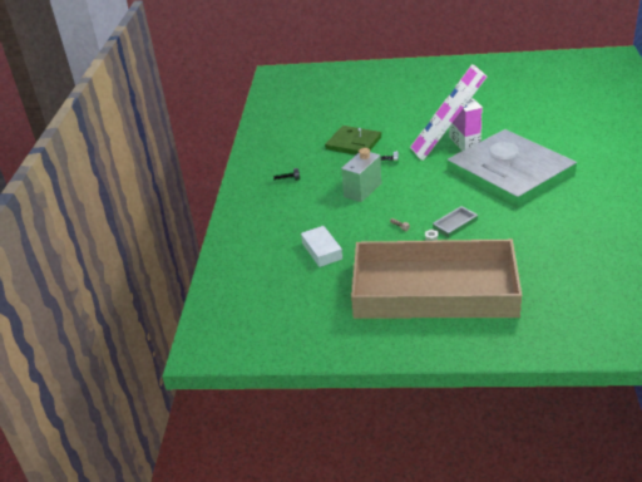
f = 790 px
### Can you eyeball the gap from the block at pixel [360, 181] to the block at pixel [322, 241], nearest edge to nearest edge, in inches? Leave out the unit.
4.4

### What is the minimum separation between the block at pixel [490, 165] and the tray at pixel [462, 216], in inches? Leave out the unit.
2.8

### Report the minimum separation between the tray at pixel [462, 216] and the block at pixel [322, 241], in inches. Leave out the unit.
6.4

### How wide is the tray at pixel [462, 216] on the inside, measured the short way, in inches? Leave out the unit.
1.2

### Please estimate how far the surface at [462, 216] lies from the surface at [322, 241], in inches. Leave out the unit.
9.5

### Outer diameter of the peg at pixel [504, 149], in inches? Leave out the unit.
2.0

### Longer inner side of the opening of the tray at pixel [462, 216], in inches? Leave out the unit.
2.4

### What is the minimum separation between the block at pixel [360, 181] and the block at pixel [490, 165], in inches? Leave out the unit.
4.8

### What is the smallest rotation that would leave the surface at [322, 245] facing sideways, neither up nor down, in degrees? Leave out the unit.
90

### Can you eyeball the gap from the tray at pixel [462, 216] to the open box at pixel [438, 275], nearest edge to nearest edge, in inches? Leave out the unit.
2.3

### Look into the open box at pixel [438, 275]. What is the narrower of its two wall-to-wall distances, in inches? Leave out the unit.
4.8

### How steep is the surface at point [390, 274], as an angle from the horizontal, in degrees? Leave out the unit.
0

